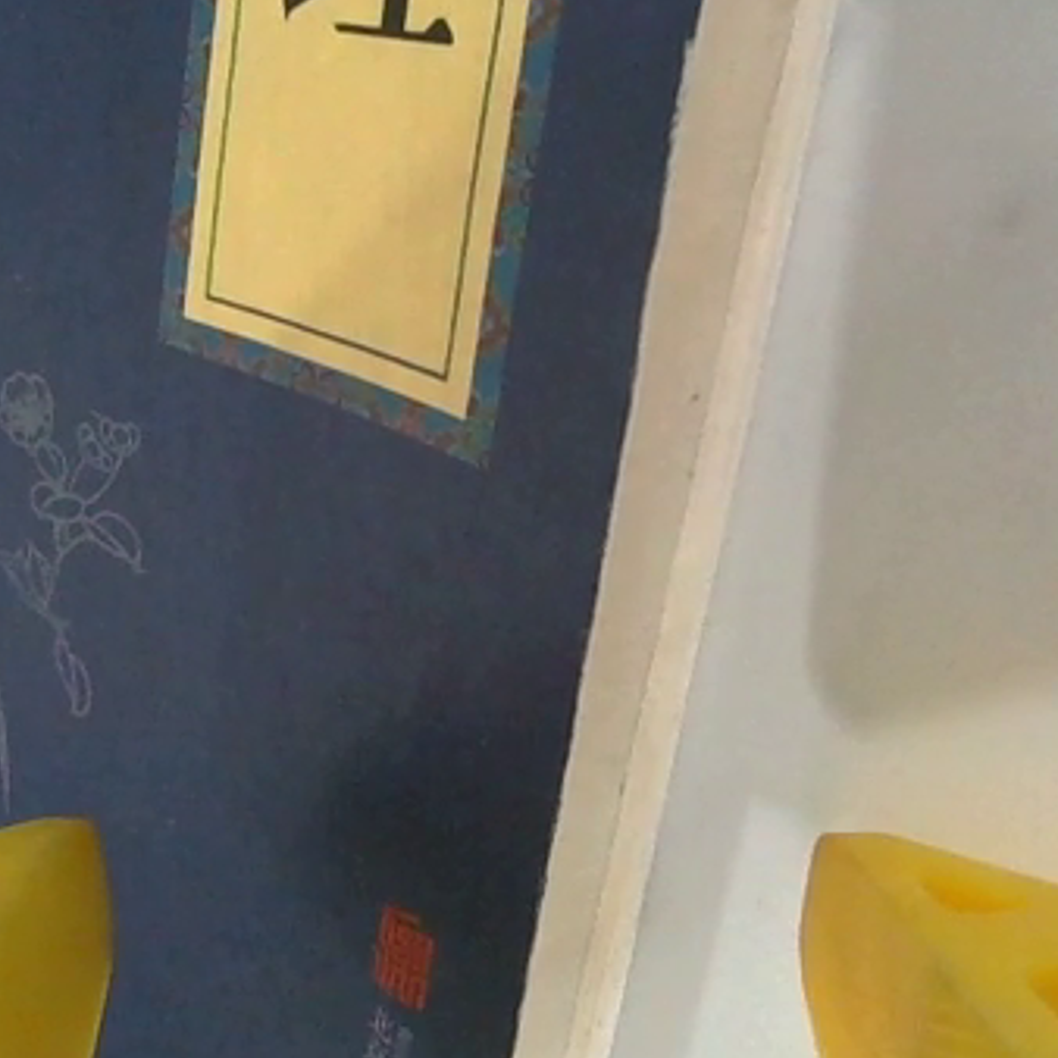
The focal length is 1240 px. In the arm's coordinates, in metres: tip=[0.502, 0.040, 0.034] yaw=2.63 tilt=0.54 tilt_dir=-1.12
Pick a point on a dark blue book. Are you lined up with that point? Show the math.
Dark blue book: pixel (76, 283)
Spot straight below the gripper: (458, 892)
Offset right in the picture: about -0.037 m
Offset up in the picture: about 0.046 m
Picture right, in the arm's axes = (cos(yaw), sin(yaw)) = (cos(2.63), sin(2.63)) = (-0.872, 0.490)
Picture up, in the arm's axes = (-sin(yaw), cos(yaw)) = (-0.490, -0.872)
Move = offset right * picture right + offset up * picture up = -0.037 * (-0.872, 0.490) + 0.046 * (-0.490, -0.872) = (0.010, -0.058) m
New position = tip + move = (0.502, 0.040) + (0.010, -0.058) = (0.512, -0.018) m
Length of the move = sqrt(0.010^2 + (-0.058)^2) = 0.059 m
Lined up (within 0.02 m)? 0.059 >= 0.02, so no
